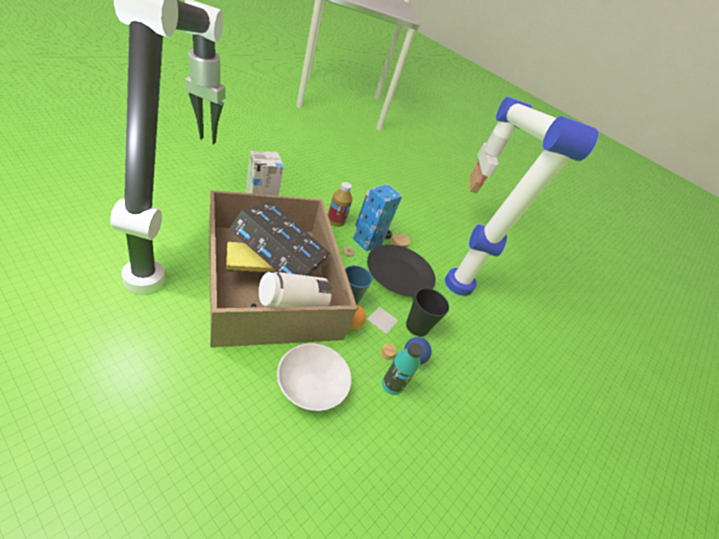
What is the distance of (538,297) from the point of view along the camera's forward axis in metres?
1.305

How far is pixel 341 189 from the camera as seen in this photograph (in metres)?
1.206

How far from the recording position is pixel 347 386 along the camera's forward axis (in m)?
0.837

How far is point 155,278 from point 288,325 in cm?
32.0

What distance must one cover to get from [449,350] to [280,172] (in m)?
0.641

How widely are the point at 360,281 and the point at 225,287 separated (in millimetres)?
336

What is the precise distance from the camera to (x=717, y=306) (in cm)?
159.7

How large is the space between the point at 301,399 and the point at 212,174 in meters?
0.810

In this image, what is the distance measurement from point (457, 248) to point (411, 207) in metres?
0.235

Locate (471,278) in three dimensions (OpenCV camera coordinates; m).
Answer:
(0.327, 0.025, 1.174)

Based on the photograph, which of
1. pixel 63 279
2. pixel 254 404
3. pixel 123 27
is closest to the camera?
pixel 254 404

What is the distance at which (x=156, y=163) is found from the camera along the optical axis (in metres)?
1.241

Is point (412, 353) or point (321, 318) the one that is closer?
point (412, 353)

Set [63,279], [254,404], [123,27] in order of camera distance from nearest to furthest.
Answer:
[254,404] < [63,279] < [123,27]

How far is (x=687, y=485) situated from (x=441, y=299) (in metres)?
0.714

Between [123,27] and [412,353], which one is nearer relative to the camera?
[412,353]

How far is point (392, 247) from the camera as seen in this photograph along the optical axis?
1248 mm

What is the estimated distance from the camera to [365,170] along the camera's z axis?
1579 millimetres

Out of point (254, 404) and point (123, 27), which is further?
point (123, 27)

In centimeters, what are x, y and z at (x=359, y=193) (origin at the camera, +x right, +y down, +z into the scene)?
(0.2, -27.3, 144.7)

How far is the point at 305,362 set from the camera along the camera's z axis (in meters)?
0.880

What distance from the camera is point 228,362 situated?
2.754ft

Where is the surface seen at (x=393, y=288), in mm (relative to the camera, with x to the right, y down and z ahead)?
(94, 54, 1120)
